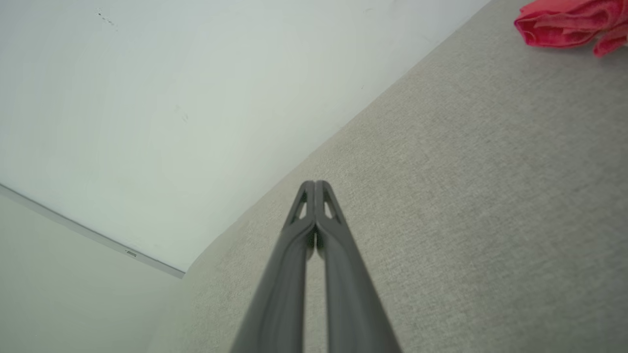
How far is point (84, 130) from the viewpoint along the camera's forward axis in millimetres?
670

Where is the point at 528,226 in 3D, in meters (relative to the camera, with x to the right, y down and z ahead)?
(0.133, 0.034, 0.143)

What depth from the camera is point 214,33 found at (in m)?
0.523

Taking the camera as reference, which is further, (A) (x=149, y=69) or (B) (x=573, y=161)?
(A) (x=149, y=69)

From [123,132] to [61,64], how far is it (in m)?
0.207

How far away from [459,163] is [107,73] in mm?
775

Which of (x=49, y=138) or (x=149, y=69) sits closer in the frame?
(x=149, y=69)

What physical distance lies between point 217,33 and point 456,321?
2.051 feet

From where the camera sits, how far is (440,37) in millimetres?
503

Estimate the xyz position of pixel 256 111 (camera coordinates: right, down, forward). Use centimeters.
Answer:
(-14.4, -15.9, 61.9)

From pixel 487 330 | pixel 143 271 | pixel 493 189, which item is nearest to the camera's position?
pixel 487 330

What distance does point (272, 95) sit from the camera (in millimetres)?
595

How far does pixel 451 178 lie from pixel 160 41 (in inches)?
25.42

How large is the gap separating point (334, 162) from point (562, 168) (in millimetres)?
259

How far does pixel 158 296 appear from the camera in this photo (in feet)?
3.181

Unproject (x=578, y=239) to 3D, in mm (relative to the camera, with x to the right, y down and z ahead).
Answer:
(145, 37, 123)

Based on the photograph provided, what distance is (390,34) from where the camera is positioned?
19.96 inches

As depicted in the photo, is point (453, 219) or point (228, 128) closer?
point (453, 219)

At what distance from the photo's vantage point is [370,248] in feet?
0.719

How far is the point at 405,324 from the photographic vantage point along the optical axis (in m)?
0.164

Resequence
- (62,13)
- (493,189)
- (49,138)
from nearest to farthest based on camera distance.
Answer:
(493,189) < (62,13) < (49,138)

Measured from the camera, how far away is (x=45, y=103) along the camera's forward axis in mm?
617

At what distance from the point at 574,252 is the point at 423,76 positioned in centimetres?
28.4
